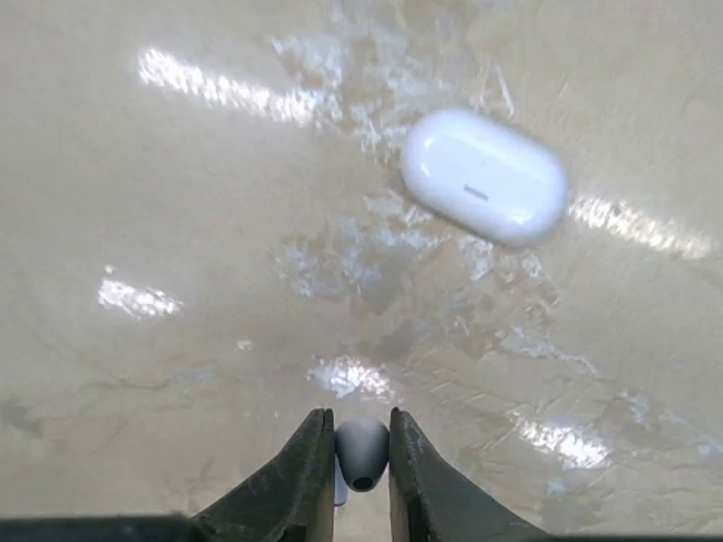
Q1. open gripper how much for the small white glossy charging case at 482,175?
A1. ~39 mm.

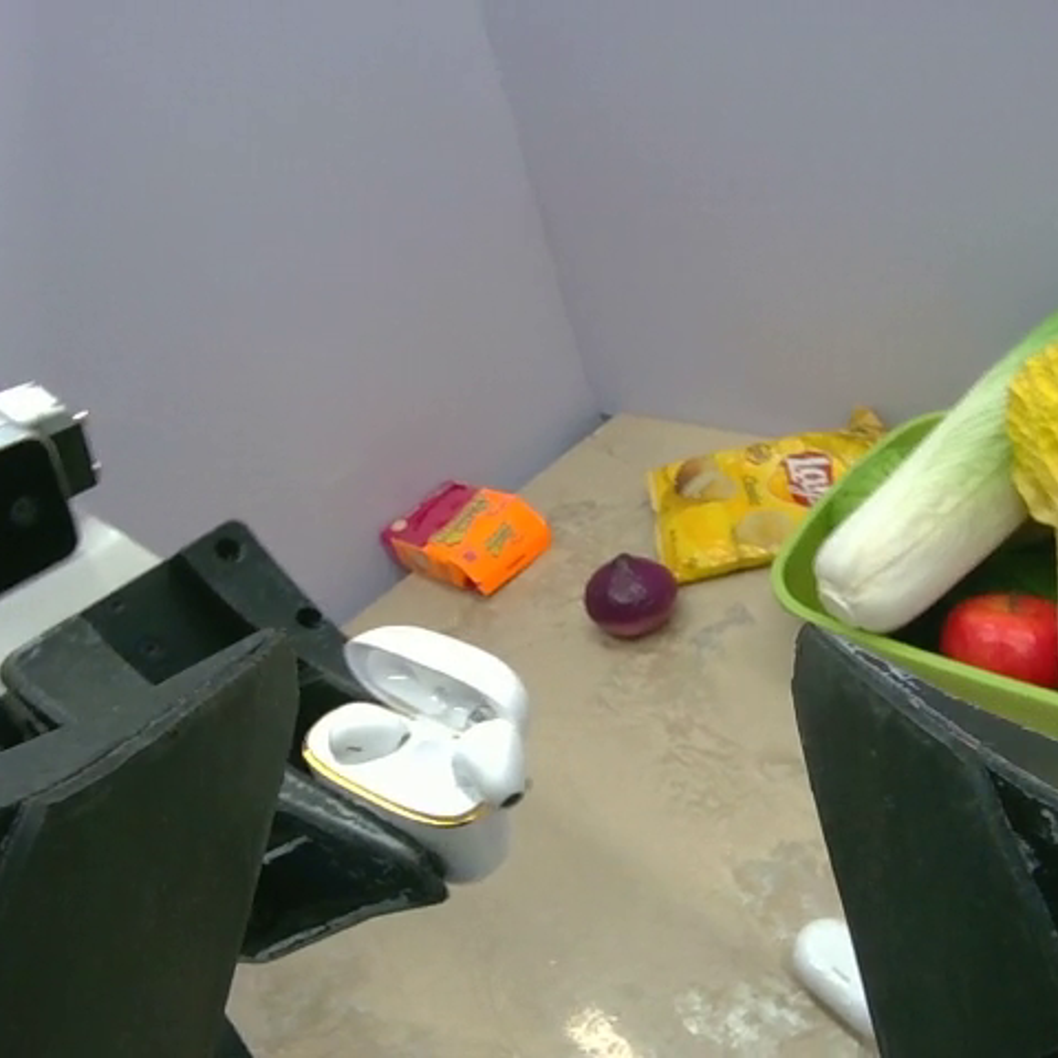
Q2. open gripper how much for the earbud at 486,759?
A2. ~15 mm.

